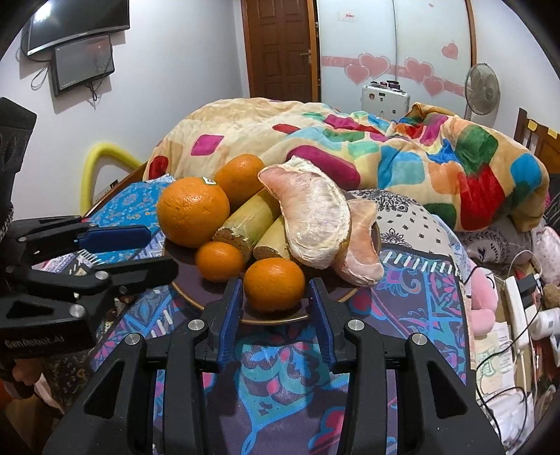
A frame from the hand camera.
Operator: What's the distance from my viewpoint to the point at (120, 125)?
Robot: I'd say 0.985 metres.
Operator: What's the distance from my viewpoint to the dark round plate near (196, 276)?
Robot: I'd say 0.161 metres.
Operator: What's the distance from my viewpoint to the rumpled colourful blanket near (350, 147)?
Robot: I'd say 0.480 metres.
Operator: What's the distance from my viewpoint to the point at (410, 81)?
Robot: I'd say 1.231 metres.
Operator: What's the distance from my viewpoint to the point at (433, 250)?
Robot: I'd say 0.170 metres.
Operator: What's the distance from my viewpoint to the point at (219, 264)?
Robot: I'd say 0.140 metres.
